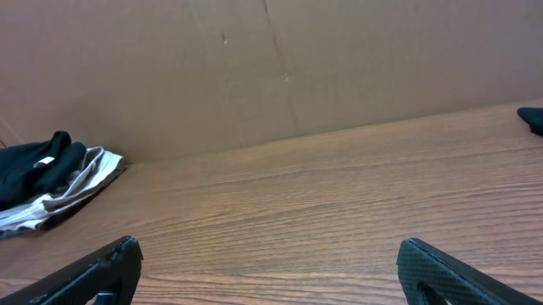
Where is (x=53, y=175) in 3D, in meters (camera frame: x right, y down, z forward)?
(-0.465, 0.053, 0.587)

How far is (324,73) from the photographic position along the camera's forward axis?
57.0 cm

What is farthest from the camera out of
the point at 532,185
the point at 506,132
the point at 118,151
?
the point at 118,151

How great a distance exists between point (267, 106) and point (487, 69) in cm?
43.4

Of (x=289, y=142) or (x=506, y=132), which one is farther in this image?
(x=289, y=142)

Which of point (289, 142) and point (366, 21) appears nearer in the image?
point (366, 21)

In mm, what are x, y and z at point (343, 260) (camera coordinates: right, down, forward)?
(83, 123, 308)

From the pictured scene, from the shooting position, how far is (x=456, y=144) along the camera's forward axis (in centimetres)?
44.8

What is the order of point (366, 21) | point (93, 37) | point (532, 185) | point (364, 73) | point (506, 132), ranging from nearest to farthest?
1. point (532, 185)
2. point (506, 132)
3. point (366, 21)
4. point (364, 73)
5. point (93, 37)

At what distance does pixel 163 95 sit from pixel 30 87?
1.215ft

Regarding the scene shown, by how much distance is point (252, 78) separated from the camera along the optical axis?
599 millimetres

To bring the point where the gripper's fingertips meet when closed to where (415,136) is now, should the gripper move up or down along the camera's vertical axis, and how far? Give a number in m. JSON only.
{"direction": "up", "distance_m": 0.061}

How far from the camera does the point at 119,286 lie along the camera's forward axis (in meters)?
0.083

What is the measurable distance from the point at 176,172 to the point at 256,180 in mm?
241

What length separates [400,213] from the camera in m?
0.346

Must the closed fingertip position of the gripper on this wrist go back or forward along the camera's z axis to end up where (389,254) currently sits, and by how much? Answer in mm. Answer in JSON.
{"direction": "forward", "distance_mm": 204}

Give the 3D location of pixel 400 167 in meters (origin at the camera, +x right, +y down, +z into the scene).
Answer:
(0.207, 0.025, 0.434)

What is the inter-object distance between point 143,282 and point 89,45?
0.545 metres

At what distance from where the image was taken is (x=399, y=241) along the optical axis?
30.9 centimetres

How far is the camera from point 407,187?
15.18 inches

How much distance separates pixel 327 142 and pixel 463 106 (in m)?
0.283

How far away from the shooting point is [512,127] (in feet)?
1.466

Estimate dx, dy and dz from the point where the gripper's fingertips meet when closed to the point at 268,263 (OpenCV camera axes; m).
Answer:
(0.000, 0.101, 0.239)

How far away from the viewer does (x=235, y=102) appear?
0.634 meters

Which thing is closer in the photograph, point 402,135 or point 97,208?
point 402,135

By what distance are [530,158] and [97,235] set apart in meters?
0.690

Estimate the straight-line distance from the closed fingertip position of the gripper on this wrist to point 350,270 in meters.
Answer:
0.236
